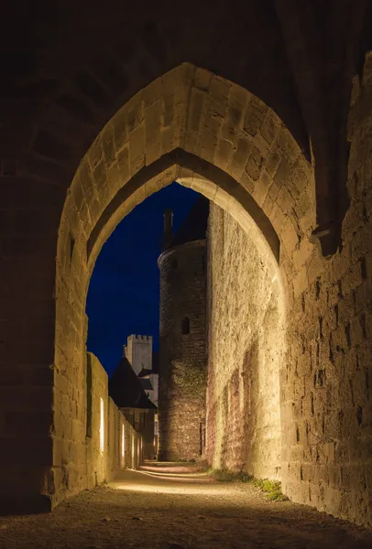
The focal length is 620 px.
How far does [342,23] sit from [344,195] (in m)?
1.23

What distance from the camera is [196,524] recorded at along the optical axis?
381 cm

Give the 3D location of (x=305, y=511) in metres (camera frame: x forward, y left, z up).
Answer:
(4.55, -0.88, -1.74)

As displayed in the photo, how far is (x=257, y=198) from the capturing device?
6.24 m

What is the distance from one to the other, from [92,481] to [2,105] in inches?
153

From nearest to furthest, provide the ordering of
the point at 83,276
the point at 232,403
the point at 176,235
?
the point at 83,276 < the point at 232,403 < the point at 176,235

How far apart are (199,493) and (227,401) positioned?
5763 mm

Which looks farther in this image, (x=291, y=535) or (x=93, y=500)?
(x=93, y=500)

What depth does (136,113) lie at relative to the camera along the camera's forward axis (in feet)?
17.0

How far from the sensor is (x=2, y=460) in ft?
13.7

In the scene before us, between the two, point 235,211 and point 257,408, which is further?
point 257,408

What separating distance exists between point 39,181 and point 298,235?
2.24 m

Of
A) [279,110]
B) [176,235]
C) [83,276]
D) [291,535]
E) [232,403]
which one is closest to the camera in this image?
[291,535]

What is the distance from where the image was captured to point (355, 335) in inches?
152

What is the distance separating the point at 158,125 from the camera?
5785mm

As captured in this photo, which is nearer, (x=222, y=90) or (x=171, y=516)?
(x=171, y=516)

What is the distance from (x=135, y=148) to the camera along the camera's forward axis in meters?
5.86

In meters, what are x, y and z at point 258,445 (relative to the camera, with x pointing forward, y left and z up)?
(8.07, -0.95, -2.22)

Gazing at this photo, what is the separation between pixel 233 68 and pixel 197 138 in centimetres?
132

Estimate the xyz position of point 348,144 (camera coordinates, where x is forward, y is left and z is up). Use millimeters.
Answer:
(4301, -1128, 905)

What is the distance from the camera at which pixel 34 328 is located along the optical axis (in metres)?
4.42

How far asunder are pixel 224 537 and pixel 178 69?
347cm

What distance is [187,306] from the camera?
22547mm
